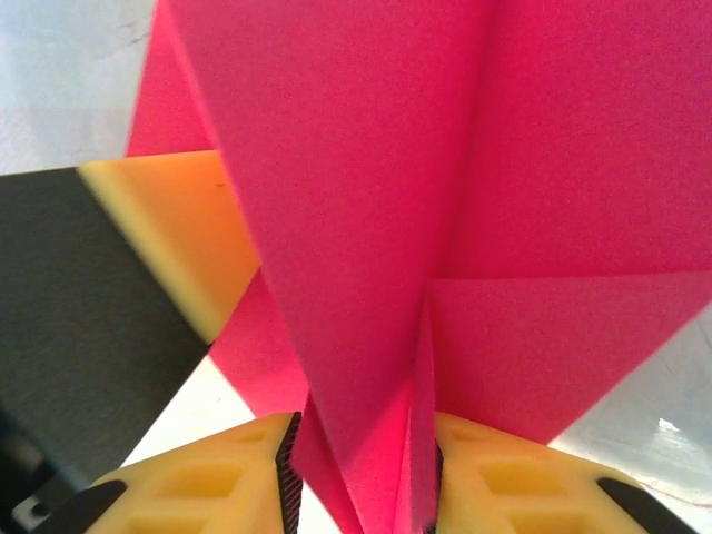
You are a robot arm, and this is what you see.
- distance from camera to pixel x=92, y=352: 0.07 m
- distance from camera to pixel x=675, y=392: 0.08 m
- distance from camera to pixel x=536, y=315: 0.08 m
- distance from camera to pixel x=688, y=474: 0.08 m
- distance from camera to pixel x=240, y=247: 0.08 m
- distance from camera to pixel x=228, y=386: 0.15 m
